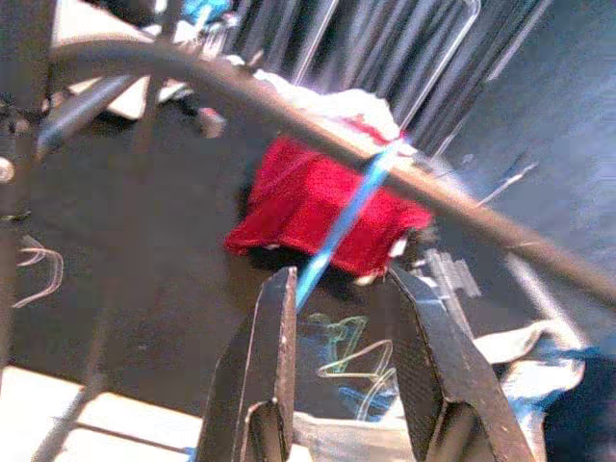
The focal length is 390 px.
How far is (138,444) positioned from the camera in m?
0.890

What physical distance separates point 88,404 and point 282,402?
1.040m

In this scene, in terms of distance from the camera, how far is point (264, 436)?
0.210 ft

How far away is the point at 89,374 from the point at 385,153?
989mm

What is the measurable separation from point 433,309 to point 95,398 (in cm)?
105.2

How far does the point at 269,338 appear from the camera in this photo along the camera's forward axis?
8.0 cm

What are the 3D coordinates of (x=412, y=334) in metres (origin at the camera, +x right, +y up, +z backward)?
(0.023, -0.023, -0.084)

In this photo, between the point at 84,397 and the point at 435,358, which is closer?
the point at 435,358

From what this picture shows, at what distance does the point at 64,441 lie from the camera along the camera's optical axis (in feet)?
2.729

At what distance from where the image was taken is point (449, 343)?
0.255ft

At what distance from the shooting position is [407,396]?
8.1 centimetres

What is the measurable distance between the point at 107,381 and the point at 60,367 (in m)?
0.111

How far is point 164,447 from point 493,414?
1.037 m

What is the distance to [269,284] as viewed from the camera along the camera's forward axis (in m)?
0.105

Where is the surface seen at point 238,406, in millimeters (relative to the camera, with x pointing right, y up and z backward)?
(-12, -31, -68)

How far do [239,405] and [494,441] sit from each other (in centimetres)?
4.2

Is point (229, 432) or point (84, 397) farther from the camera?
point (84, 397)

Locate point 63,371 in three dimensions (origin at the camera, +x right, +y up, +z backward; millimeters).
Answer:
(-578, -340, -927)

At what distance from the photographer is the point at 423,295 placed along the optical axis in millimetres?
93

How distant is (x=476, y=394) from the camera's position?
2.71 inches
